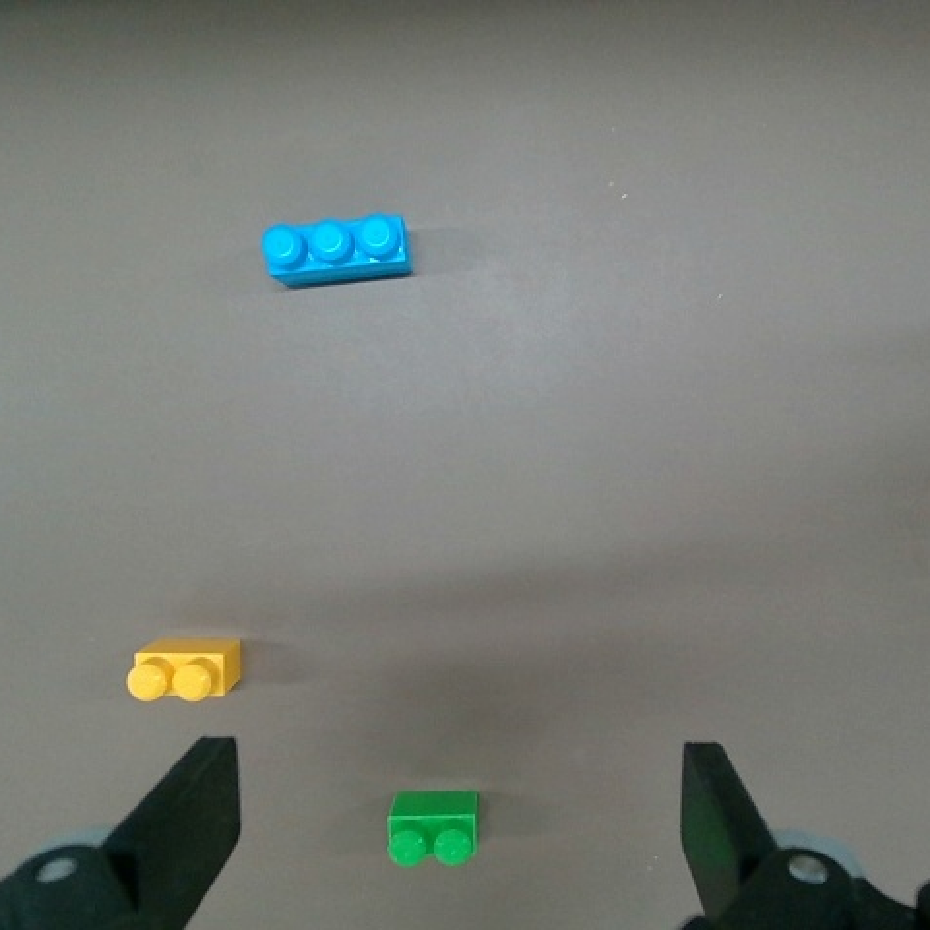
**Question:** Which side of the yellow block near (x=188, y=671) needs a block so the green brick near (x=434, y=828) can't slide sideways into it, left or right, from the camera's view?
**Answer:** right

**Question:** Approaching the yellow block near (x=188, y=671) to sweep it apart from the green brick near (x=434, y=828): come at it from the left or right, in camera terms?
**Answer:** right

